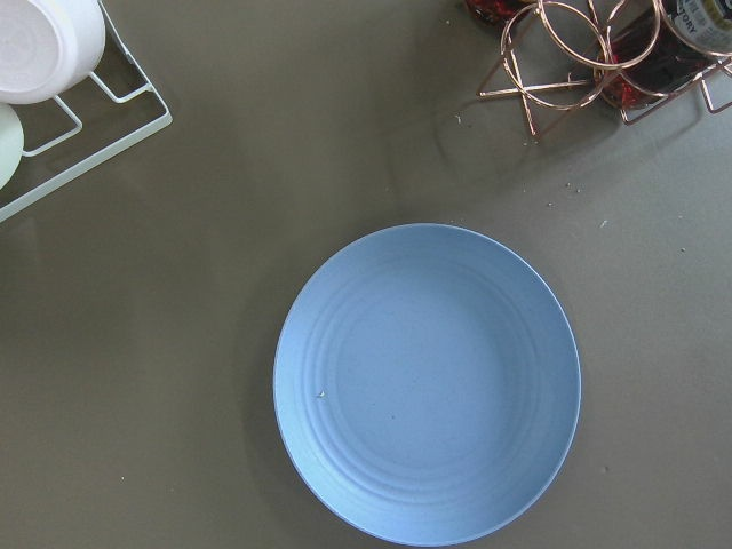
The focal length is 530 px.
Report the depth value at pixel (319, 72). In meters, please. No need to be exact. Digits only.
0.43
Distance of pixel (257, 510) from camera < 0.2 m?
no
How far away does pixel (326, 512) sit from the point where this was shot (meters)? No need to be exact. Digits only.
0.38
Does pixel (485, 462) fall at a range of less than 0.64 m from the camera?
yes
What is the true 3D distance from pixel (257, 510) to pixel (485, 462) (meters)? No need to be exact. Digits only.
0.17
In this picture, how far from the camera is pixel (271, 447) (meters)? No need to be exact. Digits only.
0.38
